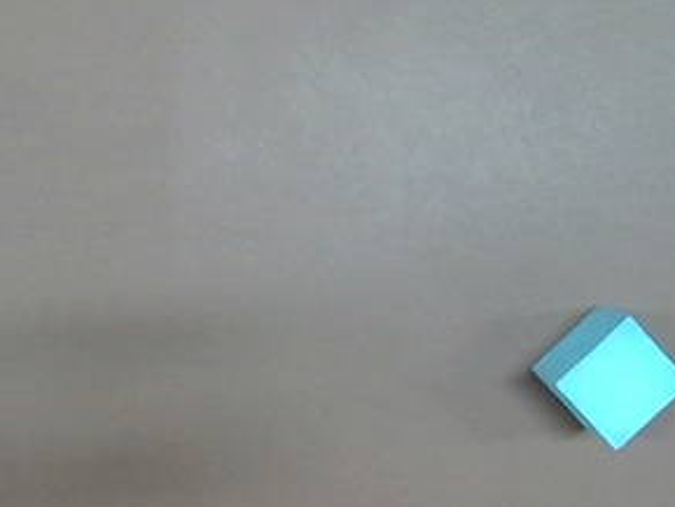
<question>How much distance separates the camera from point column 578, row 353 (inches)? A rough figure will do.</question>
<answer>22</answer>
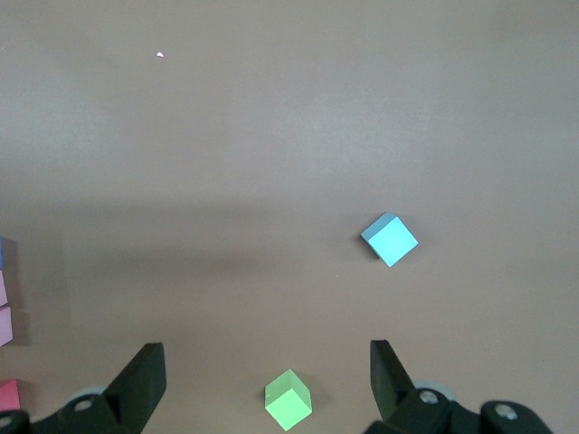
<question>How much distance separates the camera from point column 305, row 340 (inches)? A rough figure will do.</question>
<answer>25</answer>
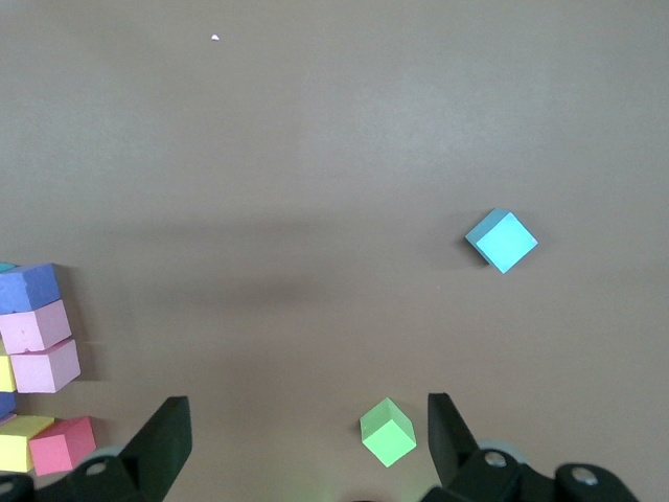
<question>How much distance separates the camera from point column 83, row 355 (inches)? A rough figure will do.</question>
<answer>26</answer>
